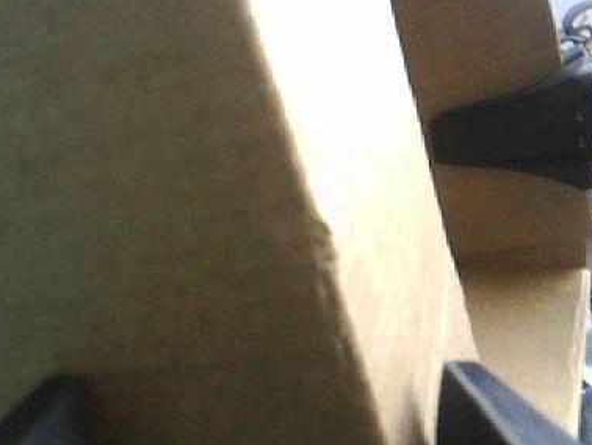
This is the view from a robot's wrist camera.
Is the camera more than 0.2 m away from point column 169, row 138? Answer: nope
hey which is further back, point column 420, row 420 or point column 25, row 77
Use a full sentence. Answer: In terms of distance to the camera, between point column 420, row 420 and point column 25, row 77 the larger belongs to point column 420, row 420.
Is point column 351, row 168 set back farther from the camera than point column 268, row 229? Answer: yep
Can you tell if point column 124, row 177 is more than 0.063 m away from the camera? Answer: yep
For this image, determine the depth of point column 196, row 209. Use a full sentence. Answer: In this image, the depth of point column 196, row 209 is roughly 0.100 m.
